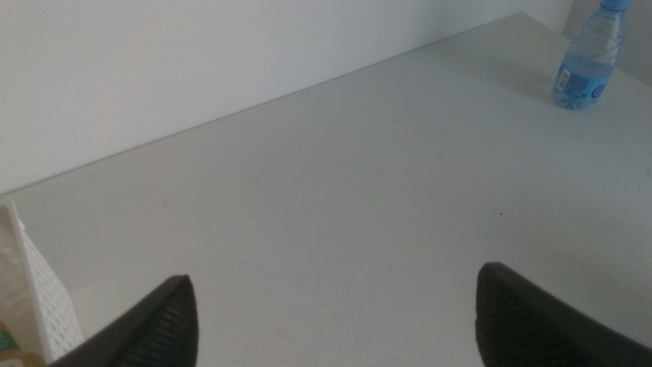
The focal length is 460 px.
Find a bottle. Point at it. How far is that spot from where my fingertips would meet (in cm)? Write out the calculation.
Where the fingertips would meet: pixel (341, 303), depth ~ 11.9 cm
Bottle: pixel (587, 66), depth ~ 61.8 cm
Forward = object depth - fingertip depth = 61.8 - 11.9 = 49.9 cm
Right of the fingertips ~ 34.4 cm
Down from the fingertips ~ -18.7 cm
Distance = sqrt(forward**2 + right**2 + down**2) = sqrt(49.9**2 + 34.4**2 + (-18.7)**2) = 63.4 cm
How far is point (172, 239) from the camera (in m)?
0.547
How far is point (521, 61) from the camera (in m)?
0.761
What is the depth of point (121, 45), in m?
0.556
